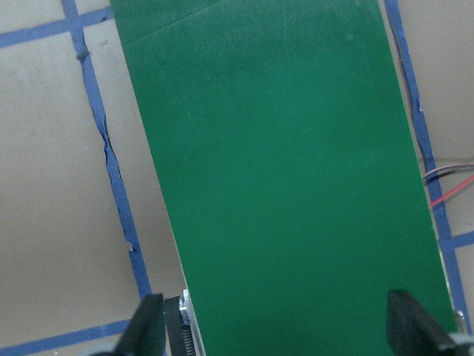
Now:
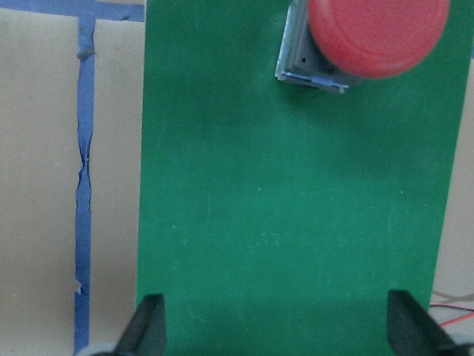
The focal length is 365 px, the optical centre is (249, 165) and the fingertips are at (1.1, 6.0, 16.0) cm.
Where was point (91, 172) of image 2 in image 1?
[113, 146]
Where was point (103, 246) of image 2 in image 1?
[141, 205]
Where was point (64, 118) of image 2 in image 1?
[80, 110]
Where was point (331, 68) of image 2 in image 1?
out of view
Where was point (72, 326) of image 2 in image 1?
[134, 284]
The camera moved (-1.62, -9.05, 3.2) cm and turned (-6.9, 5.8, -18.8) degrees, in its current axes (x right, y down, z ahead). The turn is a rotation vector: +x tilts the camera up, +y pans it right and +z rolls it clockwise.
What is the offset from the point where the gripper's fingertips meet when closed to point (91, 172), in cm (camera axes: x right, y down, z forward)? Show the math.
Match in image 1: (113, 146)
Lens distortion: small
With the camera's turn undone = (113, 146) rotated by (6.9, -5.8, 18.8) degrees = (88, 48)
Parallax in y = 48 - 172 = -124 px
Pixels from centre = 48 - 165 = -117 px
Depth = (focal length * move down - pixels from centre * move ahead) / parallax = (365 * (-9.05) - (-117) * 3.2) / (-124) = (-3303.25 - (-374.4)) / (-124) = -2928.85 / (-124) = 23.6 cm
Right of the camera = (x - centre x) * depth / focal length = (91 - 249) * 23.6 / 365 = -10.2 cm
Down from the camera = (y - centre y) * depth / focal length = (172 - 165) * 23.6 / 365 = 0.5 cm
Offset = (right, down, depth) - fingertips = (-10.2, 0.5, 23.6) - (1.1, 6.0, 16.0) = (-11.3, -5.5, 7.6) cm
Is that point where the fingertips would close? no
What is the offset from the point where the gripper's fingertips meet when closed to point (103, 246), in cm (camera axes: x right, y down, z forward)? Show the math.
Match in image 1: (141, 205)
Lens distortion: small
With the camera's turn undone = (141, 205) rotated by (6.9, -5.8, 18.8) degrees = (100, 118)
Parallax in y = 118 - 246 = -128 px
Pixels from centre = 118 - 165 = -47 px
Depth = (focal length * move down - pixels from centre * move ahead) / parallax = (365 * (-9.05) - (-47) * 3.2) / (-128) = (-3303.25 - (-150.4)) / (-128) = -3152.85 / (-128) = 24.6 cm
Right of the camera = (x - centre x) * depth / focal length = (103 - 249) * 24.6 / 365 = -9.8 cm
Down from the camera = (y - centre y) * depth / focal length = (246 - 165) * 24.6 / 365 = 5.5 cm
Offset = (right, down, depth) - fingertips = (-9.8, 5.5, 24.6) - (1.1, 6.0, 16.0) = (-10.9, -0.5, 8.6) cm
Is that point where the fingertips would close? no
